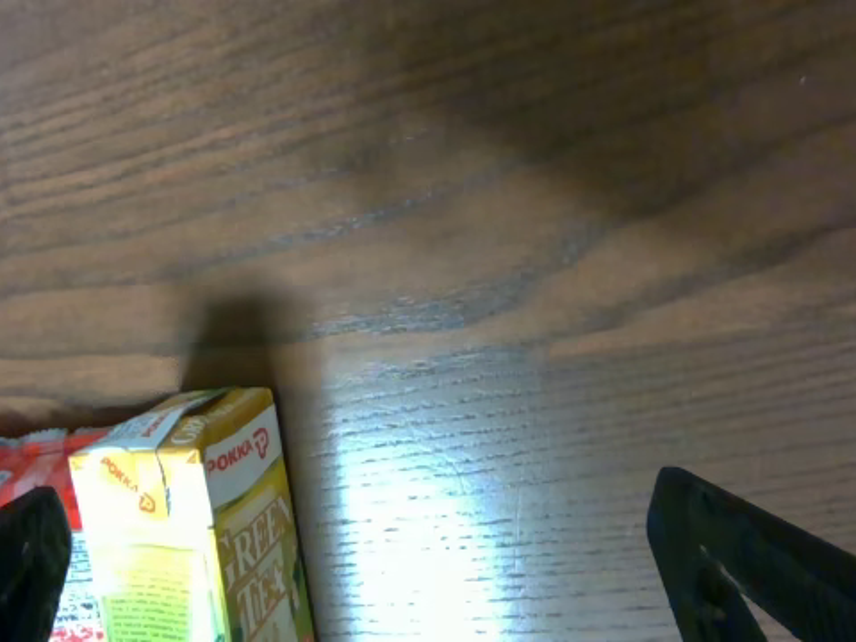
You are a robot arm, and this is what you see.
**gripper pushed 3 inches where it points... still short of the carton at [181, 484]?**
No.

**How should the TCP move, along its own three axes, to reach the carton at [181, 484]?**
Shift 4.0 centimeters to the left, 2.5 centimeters down and 4.0 centimeters forward.

